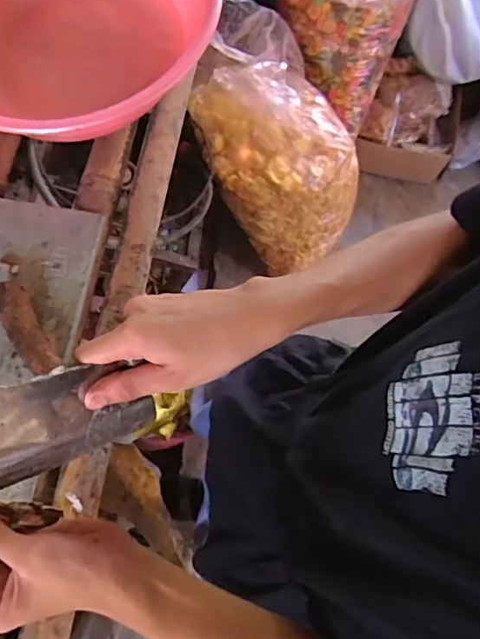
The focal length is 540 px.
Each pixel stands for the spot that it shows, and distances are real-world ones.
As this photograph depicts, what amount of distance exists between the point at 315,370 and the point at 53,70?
0.569m

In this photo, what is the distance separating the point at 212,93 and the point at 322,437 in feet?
3.660

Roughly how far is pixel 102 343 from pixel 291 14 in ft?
4.697

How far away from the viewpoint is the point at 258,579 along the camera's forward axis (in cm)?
52.9

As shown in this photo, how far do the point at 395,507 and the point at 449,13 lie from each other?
164.8 centimetres

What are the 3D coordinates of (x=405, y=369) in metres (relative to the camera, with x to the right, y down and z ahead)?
(0.101, 0.030, 0.363)

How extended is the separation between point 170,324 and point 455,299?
0.182 metres

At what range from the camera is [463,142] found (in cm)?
184.0

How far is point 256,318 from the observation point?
0.390 metres

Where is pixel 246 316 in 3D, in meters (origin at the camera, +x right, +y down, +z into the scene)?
(0.002, -0.003, 0.389)

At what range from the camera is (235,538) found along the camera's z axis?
0.565m

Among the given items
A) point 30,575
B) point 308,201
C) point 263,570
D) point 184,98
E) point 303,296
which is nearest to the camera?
point 30,575

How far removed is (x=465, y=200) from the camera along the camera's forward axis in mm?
441

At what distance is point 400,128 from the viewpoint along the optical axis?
1.773 m

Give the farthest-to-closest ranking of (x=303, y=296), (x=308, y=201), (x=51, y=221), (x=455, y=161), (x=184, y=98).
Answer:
(x=455, y=161)
(x=308, y=201)
(x=184, y=98)
(x=51, y=221)
(x=303, y=296)

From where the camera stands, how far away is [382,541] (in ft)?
1.114

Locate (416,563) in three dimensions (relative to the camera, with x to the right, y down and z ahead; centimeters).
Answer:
(8.9, 12.7, 30.6)

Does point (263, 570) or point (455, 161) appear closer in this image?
point (263, 570)

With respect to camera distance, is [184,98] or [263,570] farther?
[184,98]

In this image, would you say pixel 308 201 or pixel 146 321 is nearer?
pixel 146 321

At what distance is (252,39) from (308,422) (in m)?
1.045

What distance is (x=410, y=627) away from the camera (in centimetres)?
30.8

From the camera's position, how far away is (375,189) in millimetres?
1844
